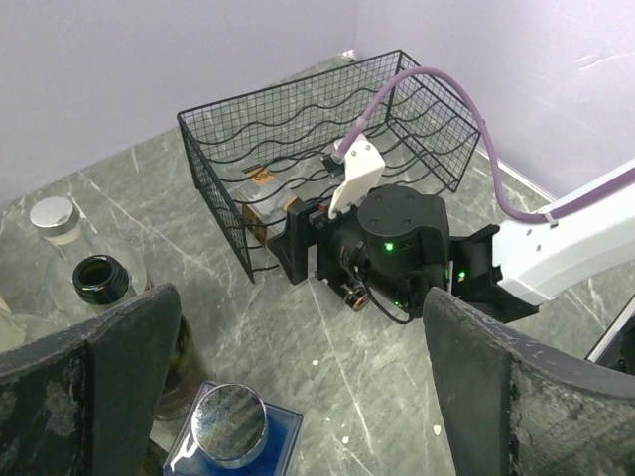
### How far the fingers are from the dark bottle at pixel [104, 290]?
15.7 centimeters.

